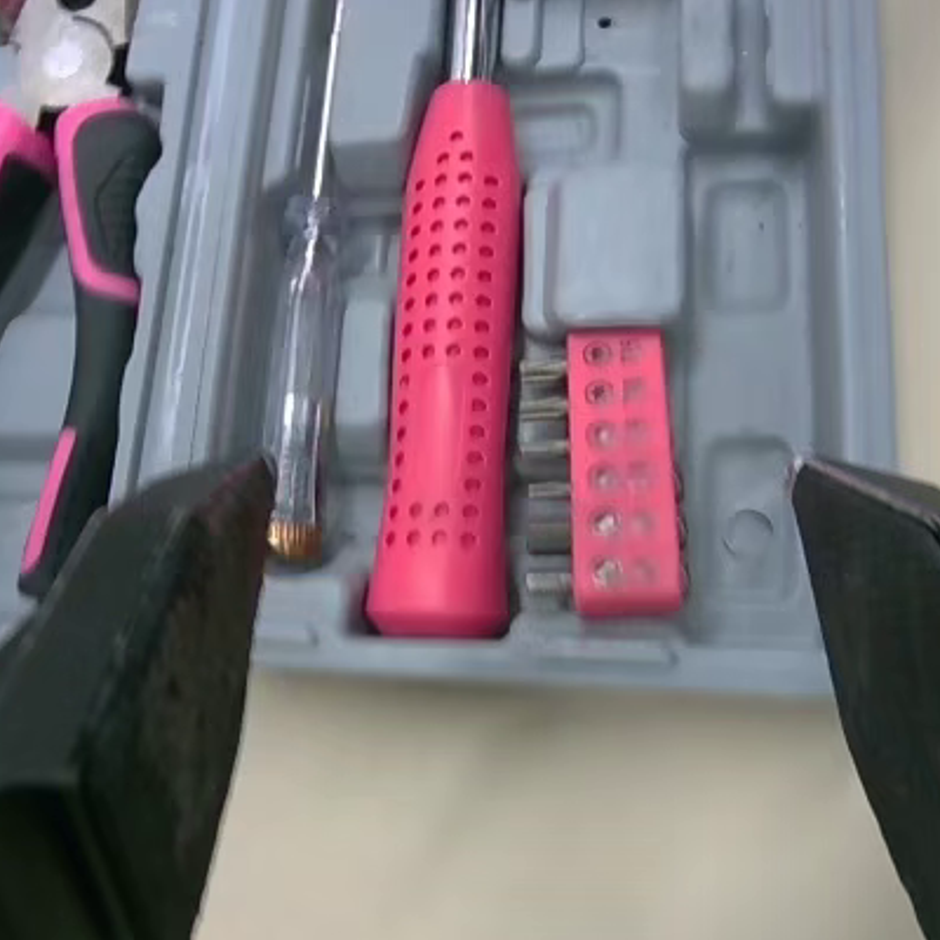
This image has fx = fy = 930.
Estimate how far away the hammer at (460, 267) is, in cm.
17.1
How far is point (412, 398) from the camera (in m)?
0.16
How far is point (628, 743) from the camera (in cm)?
15.6
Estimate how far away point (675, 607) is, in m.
0.14
